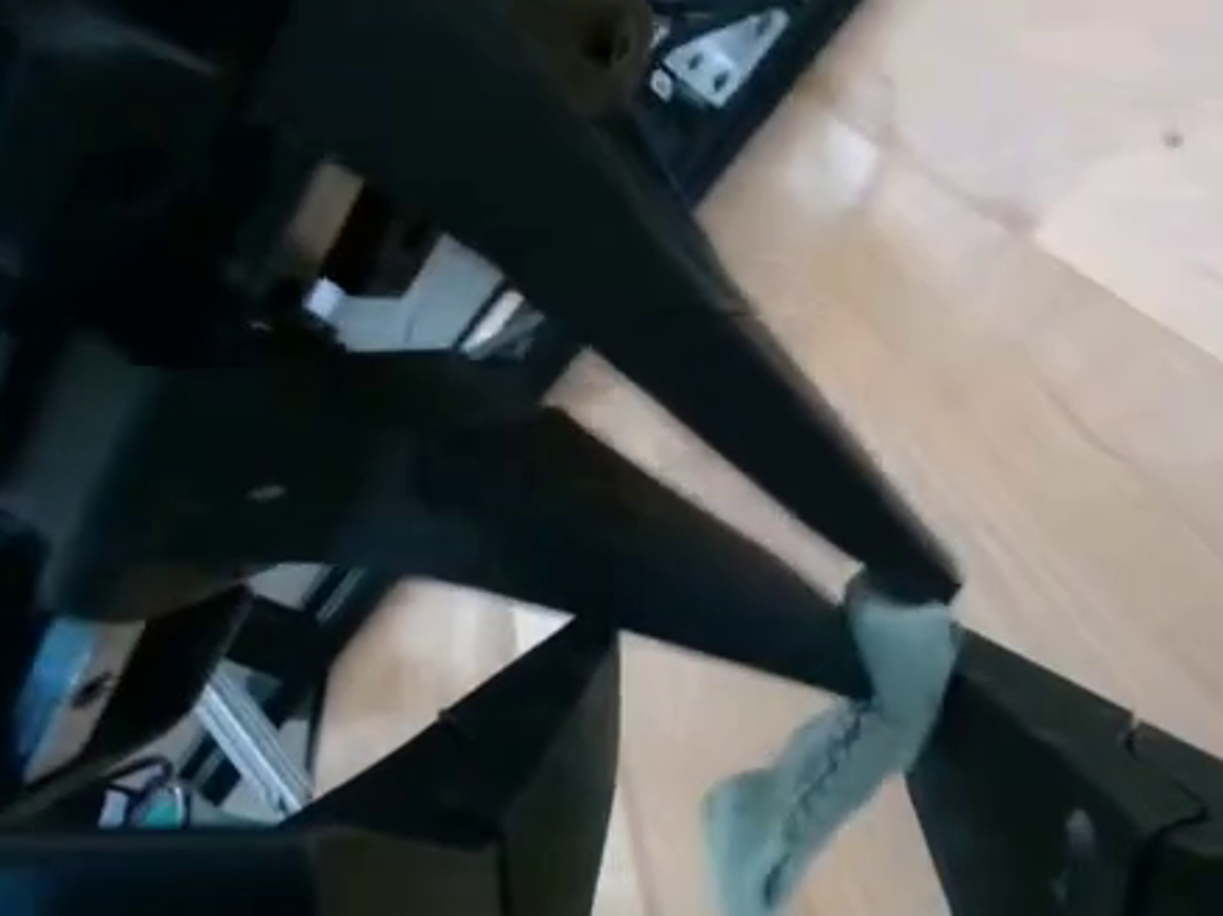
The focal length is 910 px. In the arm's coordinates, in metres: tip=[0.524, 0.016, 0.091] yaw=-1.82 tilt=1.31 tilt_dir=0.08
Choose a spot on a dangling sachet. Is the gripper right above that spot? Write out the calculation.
Dangling sachet: at (841, 735)
Spot straight below the gripper: (750, 641)
Gap right in the image ≈ 0.012 m
Gap up in the image ≈ -0.018 m
Image right, in the arm's axes = (cos(yaw), sin(yaw)) = (cos(-1.82), sin(-1.82)) = (-0.247, -0.969)
Image up, in the arm's axes = (-sin(yaw), cos(yaw)) = (0.969, -0.247)
Move = gap right × image right + gap up × image up = 0.012 × (-0.247, -0.969) + (-0.018) × (0.969, -0.247) = (-0.020, -0.007) m
New position = tip + move = (0.524, 0.016) + (-0.020, -0.007) = (0.504, 0.009) m
Length of the move = √((-0.020)² + (-0.007)²) = 0.021 m
Lined up (within 0.02 m)? 0.021 ≥ 0.02, so no
